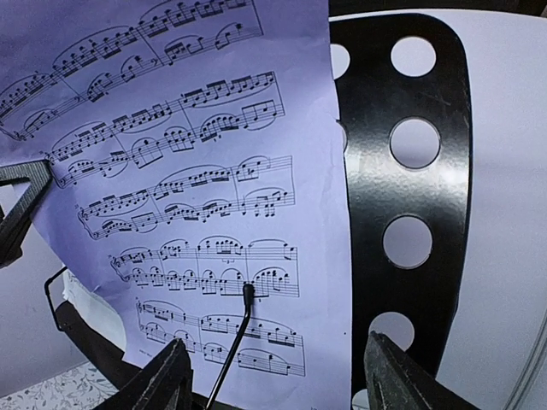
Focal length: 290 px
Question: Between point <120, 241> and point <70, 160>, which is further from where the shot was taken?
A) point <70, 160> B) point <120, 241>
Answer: B)

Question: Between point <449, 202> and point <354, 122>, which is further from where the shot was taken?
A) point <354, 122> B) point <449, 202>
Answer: A)

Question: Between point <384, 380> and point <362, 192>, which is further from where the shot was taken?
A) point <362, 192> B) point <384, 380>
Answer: A)

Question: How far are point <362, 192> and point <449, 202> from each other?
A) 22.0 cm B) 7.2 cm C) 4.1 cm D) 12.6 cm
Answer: C)

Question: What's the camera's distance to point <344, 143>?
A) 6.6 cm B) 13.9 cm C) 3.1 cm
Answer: B)

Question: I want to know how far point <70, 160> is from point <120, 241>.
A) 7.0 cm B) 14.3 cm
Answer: A)

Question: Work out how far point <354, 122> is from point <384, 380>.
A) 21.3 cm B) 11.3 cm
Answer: B)

